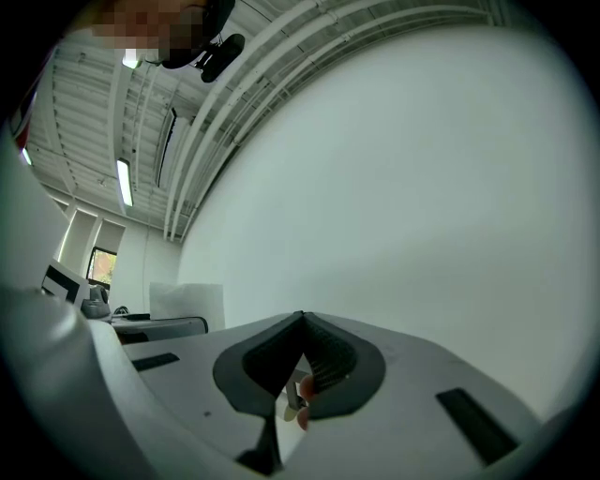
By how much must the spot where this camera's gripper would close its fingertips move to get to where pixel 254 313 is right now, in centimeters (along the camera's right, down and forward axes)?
(-12.6, 15.4, 25.6)

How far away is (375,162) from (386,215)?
125 mm

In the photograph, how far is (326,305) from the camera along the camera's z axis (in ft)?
0.776

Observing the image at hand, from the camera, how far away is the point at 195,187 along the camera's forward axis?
1753mm

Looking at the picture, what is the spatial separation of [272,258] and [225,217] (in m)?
0.606

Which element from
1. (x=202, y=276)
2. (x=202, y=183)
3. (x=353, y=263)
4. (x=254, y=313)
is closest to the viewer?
(x=353, y=263)

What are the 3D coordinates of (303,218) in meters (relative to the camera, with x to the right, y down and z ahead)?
(0.004, -0.051, 0.340)

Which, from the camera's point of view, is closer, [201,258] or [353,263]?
[353,263]

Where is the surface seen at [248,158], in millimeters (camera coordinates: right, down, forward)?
(-379, -583, 900)

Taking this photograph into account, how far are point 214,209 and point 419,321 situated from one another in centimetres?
140.8

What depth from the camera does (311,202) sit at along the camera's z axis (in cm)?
33.8

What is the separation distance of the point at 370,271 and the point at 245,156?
1.254m

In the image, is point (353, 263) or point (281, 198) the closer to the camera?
point (353, 263)

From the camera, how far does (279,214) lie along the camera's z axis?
412mm

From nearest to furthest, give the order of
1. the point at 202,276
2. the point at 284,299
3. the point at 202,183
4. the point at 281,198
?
1. the point at 284,299
2. the point at 281,198
3. the point at 202,276
4. the point at 202,183

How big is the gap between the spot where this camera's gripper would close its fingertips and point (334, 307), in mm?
150

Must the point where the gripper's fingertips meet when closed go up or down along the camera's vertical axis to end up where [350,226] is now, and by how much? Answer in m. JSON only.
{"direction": "up", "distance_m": 0.078}

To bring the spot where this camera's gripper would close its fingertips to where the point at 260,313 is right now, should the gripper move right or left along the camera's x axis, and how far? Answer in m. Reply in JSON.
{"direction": "left", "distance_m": 0.104}

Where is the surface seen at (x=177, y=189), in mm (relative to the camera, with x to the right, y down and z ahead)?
(-1901, -771, 1693)

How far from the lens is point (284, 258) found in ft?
1.125

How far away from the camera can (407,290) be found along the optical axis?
0.538 ft

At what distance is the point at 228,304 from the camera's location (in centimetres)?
48.2

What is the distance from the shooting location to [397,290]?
0.568ft

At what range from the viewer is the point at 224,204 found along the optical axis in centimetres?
91.7

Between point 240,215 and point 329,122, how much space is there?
0.533 m

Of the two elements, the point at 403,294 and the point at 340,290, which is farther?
the point at 340,290

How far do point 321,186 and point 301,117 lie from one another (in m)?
0.529
